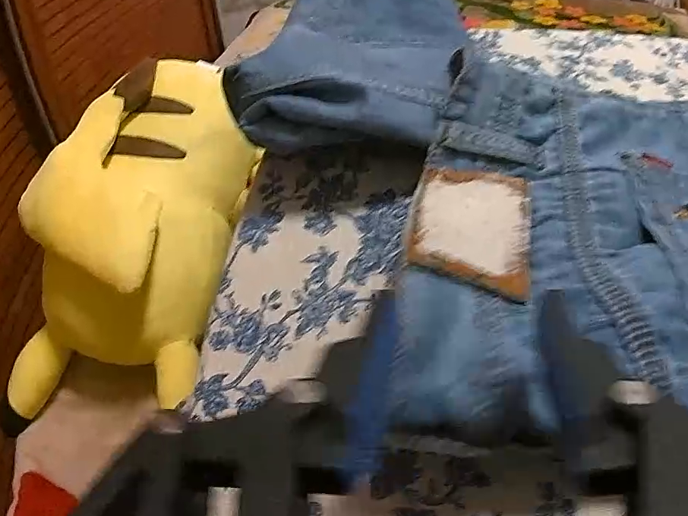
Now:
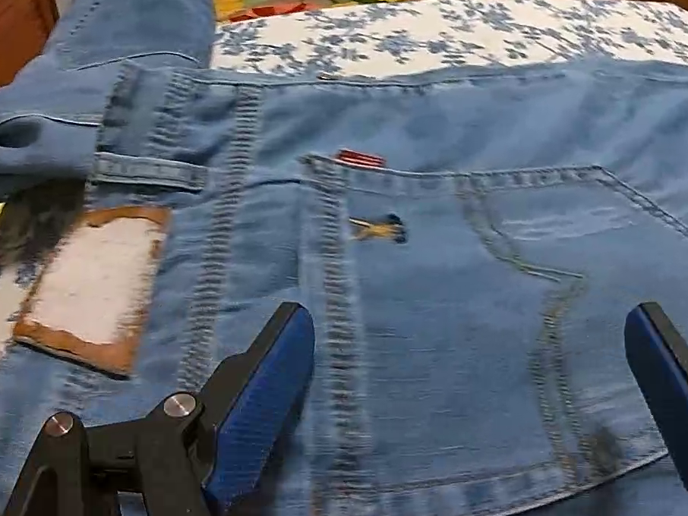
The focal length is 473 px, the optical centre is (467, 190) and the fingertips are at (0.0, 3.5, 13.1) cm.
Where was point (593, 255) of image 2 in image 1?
out of view
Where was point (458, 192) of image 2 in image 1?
out of view
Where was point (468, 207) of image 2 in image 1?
out of view
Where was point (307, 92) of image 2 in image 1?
[606, 104]
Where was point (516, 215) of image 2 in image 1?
out of view
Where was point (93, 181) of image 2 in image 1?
[441, 146]
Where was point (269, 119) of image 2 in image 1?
[584, 120]
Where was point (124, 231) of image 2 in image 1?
[485, 191]
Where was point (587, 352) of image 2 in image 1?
out of view
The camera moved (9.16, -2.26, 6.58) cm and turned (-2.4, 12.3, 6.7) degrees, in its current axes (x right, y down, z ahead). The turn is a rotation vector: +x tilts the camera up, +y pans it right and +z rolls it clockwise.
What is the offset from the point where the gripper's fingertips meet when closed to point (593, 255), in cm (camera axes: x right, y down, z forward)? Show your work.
Match in image 1: out of view, so can't triangulate
Depth by eye ≈ 17.3 cm
Right of the camera = (x - centre x) · depth / focal length = (593 - 467) · 17.3 / 473 = 4.6 cm
Down from the camera = (y - centre y) · depth / focal length = (255 - 190) · 17.3 / 473 = 2.4 cm
From the fingertips = (right, down, depth) - fingertips = (4.6, 2.4, 17.3) - (0.0, 3.5, 13.1) = (4.6, -1.1, 4.2) cm
Between the fingers? no
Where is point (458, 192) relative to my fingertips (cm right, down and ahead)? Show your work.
Match in image 1: out of view, so can't triangulate
Depth by eye ≈ 19.2 cm
Right of the camera = (x - centre x) · depth / focal length = (458 - 467) · 19.2 / 473 = -0.4 cm
Down from the camera = (y - centre y) · depth / focal length = (192 - 190) · 19.2 / 473 = 0.1 cm
From the fingertips = (right, down, depth) - fingertips = (-0.4, 0.1, 19.2) - (0.0, 3.5, 13.1) = (-0.4, -3.4, 6.1) cm
Between the fingers? no
